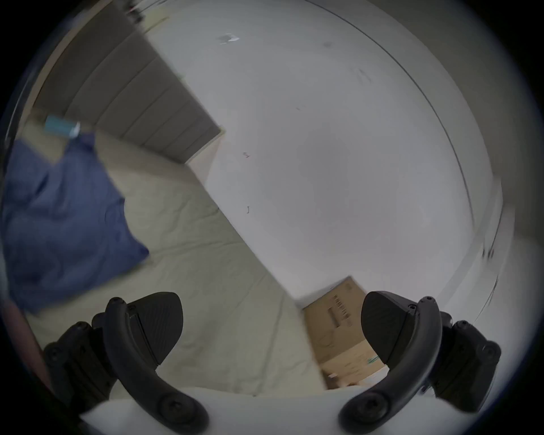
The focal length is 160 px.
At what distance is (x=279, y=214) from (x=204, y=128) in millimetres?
758

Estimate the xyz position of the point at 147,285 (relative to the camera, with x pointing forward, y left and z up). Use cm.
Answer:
(27.8, 28.7, -15.4)

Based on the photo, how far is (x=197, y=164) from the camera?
1.088 metres

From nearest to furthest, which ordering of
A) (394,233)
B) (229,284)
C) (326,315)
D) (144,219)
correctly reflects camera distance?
(144,219)
(229,284)
(326,315)
(394,233)

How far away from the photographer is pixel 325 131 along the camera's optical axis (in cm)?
104.9

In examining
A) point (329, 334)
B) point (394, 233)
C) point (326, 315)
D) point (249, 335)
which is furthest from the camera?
point (394, 233)

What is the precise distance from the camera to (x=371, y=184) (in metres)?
1.081

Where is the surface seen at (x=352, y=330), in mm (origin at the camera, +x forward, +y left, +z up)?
(708, -462, -647)

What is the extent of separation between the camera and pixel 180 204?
65.1cm

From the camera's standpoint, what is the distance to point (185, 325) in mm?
294

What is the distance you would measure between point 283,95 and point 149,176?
110.1 cm

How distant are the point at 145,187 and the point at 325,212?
1.069 m

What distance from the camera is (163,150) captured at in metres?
0.731

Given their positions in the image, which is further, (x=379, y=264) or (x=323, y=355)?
(x=379, y=264)

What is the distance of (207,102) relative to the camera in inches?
40.57

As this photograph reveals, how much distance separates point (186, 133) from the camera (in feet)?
2.463

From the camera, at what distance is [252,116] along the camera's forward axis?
1.048 m

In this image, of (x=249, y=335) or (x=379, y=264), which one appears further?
(x=379, y=264)

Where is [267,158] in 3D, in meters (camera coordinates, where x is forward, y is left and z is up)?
(1.084, 0.034, 0.419)

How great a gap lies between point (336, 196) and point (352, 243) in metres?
0.383

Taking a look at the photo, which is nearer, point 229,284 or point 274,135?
point 229,284

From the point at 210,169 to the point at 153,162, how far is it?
505 millimetres

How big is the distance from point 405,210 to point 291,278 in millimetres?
1147
